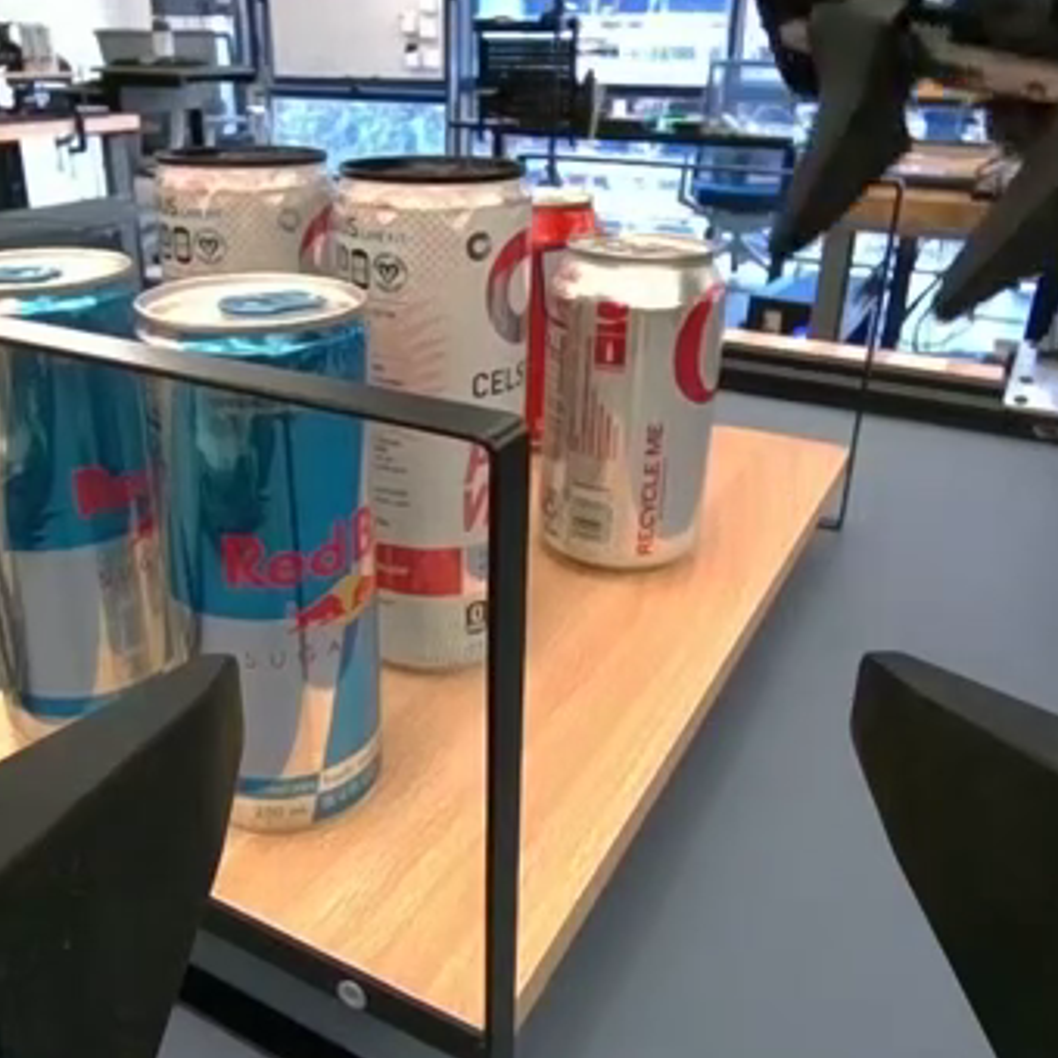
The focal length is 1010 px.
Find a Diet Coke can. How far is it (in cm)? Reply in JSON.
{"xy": [636, 312], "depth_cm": 35.2}
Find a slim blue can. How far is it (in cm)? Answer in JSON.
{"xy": [262, 455], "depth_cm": 21.8}
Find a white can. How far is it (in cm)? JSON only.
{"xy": [427, 206], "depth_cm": 26.6}
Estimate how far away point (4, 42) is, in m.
3.716
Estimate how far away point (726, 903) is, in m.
0.306
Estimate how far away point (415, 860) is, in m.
0.254
